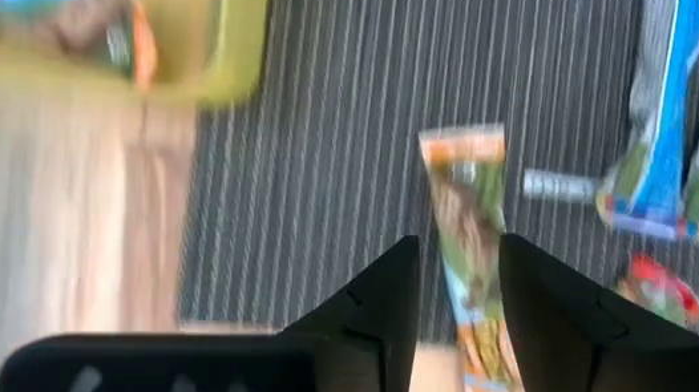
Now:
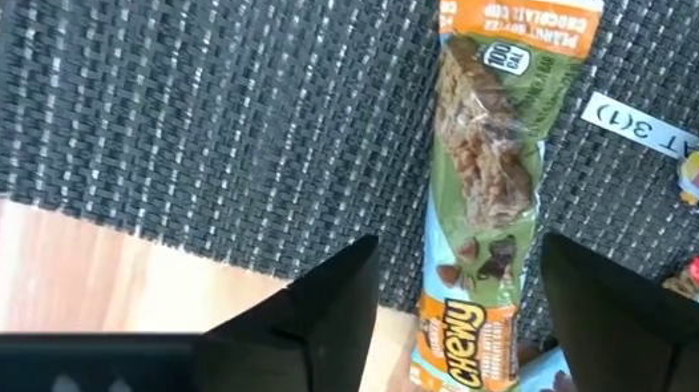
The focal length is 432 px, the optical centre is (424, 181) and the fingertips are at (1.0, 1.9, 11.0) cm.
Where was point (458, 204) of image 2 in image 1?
[461, 257]
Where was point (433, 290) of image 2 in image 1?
[462, 318]
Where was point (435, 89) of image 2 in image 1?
[430, 196]
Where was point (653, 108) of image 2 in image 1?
[564, 170]
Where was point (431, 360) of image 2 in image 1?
[476, 375]
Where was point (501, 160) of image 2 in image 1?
[479, 224]
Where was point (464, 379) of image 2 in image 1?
[503, 382]
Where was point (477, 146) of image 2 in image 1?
[462, 220]
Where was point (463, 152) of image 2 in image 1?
[455, 225]
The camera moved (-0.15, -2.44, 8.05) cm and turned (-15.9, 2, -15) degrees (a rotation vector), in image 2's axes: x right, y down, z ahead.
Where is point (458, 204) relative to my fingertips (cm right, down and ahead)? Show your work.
In image 1: (461, 257)
Lens distortion: small
Without the rotation = (461, 257) rotated by (15.9, -2, 15) degrees = (441, 142)
Disparity in y = 142 - 204 = -62 px
Pixels from centre = 142 - 181 = -39 px
Depth = (focal length * move down - pixels from centre * move ahead) / disparity = (432 * (-2.44) - (-39) * 8.05) / (-62) = (-1054.08 - (-313.95)) / (-62) = -740.13 / (-62) = 11.9 cm
Right of the camera = (x - centre x) * depth / focal length = (458 - 424) * 11.9 / 432 = 0.9 cm
Down from the camera = (y - centre y) * depth / focal length = (204 - 181) * 11.9 / 432 = 0.6 cm
From the fingertips = (right, down, depth) - fingertips = (0.9, 0.6, 11.9) - (1.0, 1.9, 11.0) = (-0.1, -1.3, 0.9) cm
Would the fingertips close on that exact spot? maybe
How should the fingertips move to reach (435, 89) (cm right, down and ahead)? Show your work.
In image 1: (430, 196)
Lens distortion: small, but the parallax is too slight for a reliable depth
Depth ≈ 13.0 cm
Right of the camera = (x - centre x) * depth / focal length = (435 - 424) * 13.0 / 432 = 0.3 cm
Down from the camera = (y - centre y) * depth / focal length = (89 - 181) * 13.0 / 432 = -2.8 cm
From the fingertips = (right, down, depth) - fingertips = (0.3, -2.8, 13.0) - (1.0, 1.9, 11.0) = (-0.7, -4.7, 2.0) cm
Would the fingertips close on that exact spot? no
